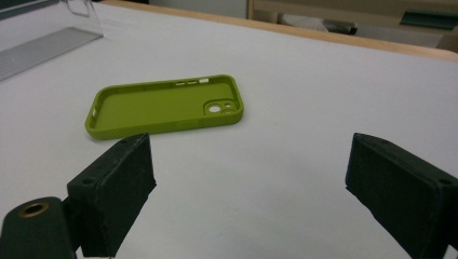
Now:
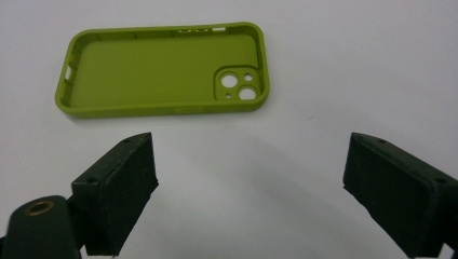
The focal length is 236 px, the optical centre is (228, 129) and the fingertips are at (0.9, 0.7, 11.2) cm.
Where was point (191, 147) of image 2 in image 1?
[190, 149]
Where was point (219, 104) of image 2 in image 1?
[208, 117]
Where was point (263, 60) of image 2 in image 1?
[237, 94]
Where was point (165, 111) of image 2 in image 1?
[169, 127]
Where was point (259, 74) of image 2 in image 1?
[235, 103]
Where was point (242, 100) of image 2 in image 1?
[224, 114]
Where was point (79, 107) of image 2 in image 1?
[102, 128]
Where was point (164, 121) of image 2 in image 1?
[168, 136]
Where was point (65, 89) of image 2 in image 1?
[91, 120]
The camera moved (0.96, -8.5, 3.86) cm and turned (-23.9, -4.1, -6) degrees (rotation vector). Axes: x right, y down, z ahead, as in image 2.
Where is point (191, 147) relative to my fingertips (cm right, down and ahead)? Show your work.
Same point in image 1: (190, 149)
Lens distortion: small
With the camera's turn undone = (190, 149) rotated by (23.9, 4.1, 6) degrees = (209, 44)
Disparity in y = 44 − 147 = -103 px
Pixels from centre = 44 − 129 = -85 px
Depth = (focal length × move down − pixels from centre × move ahead) ÷ disparity = (236 × (-8.5) − (-85) × 3.86) ÷ (-103) = (-2006 − (-328.1)) ÷ (-103) = -1677.9 ÷ (-103) = 16.3 cm
Right of the camera = (x − centre x) × depth ÷ focal length = (191 − 228) × 16.3 ÷ 236 = -2.6 cm
Down from the camera = (y − centre y) × depth ÷ focal length = (147 − 129) × 16.3 ÷ 236 = 1.2 cm
Offset = (right, down, depth) − fingertips = (-2.6, 1.2, 16.3) − (0.9, 0.7, 11.2) = (-3.5, 0.5, 5.1) cm
Would the fingertips close on that exact spot? no
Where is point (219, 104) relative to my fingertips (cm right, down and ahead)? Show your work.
Same point in image 1: (208, 117)
Lens distortion: small
With the camera's turn undone = (208, 117) rotated by (23.9, 4.1, 6) degrees = (231, 9)
Disparity in y = 9 − 104 = -95 px
Pixels from centre = 9 − 129 = -120 px
Depth = (focal length × move down − pixels from centre × move ahead) ÷ disparity = (236 × (-8.5) − (-120) × 3.86) ÷ (-95) = (-2006 − (-463.2)) ÷ (-95) = -1542.8 ÷ (-95) = 16.2 cm
Right of the camera = (x − centre x) × depth ÷ focal length = (219 − 228) × 16.2 ÷ 236 = -0.6 cm
Down from the camera = (y − centre y) × depth ÷ focal length = (104 − 129) × 16.2 ÷ 236 = -1.7 cm
Offset = (right, down, depth) − fingertips = (-0.6, -1.7, 16.2) − (0.9, 0.7, 11.2) = (-1.5, -2.4, 5.0) cm
Would the fingertips close on that exact spot? no
